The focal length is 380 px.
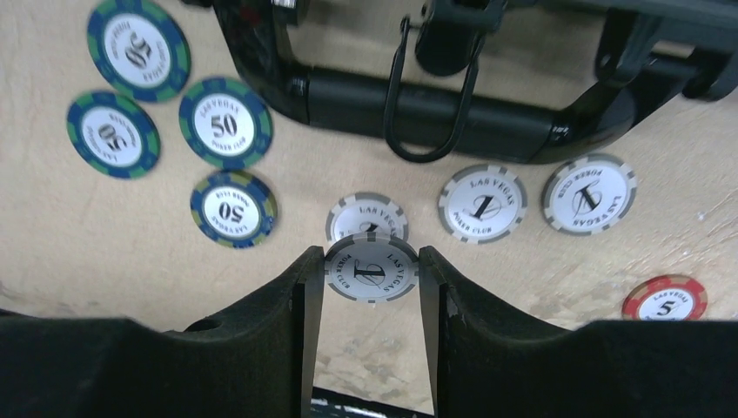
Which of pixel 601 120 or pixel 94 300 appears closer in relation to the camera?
pixel 601 120

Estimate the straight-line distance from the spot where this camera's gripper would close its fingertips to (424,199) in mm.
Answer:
42

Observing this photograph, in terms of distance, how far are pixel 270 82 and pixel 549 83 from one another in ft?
0.352

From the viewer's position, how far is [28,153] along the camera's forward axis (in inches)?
6.89

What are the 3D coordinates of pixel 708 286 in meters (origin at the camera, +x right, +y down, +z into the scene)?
(0.169, 0.036, 0.190)

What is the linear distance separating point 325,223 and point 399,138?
61 mm

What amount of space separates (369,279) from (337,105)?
0.229 feet

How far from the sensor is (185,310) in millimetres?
216

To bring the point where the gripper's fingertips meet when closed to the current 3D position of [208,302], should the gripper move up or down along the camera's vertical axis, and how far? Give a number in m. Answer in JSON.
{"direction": "down", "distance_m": 0.034}

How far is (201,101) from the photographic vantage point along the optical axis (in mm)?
157

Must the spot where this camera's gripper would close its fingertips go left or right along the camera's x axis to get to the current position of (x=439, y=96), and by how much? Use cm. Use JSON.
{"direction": "right", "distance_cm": 2.4}

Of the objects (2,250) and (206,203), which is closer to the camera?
(206,203)

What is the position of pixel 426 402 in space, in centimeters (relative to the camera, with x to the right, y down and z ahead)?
(3.2, 12.1, 24.2)

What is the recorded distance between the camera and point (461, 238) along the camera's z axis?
18.1 centimetres

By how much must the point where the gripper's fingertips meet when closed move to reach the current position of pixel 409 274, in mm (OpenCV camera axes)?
(15, 9, 6)

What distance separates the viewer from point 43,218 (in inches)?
7.54

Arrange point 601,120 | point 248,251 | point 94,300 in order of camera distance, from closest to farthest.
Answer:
point 601,120 → point 248,251 → point 94,300

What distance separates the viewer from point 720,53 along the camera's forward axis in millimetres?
98

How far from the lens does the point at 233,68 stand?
0.500 ft

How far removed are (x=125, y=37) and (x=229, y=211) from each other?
80 millimetres

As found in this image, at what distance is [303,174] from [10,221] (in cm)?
15.9

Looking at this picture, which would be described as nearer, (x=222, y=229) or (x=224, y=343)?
(x=224, y=343)

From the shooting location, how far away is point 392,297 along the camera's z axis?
0.536ft

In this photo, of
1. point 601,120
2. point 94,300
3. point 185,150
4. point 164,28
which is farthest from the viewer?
point 94,300

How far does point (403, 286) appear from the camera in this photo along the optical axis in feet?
0.522

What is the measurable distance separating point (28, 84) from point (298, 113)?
122mm

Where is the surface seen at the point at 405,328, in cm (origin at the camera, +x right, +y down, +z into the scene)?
(1.7, 6.4, 21.3)
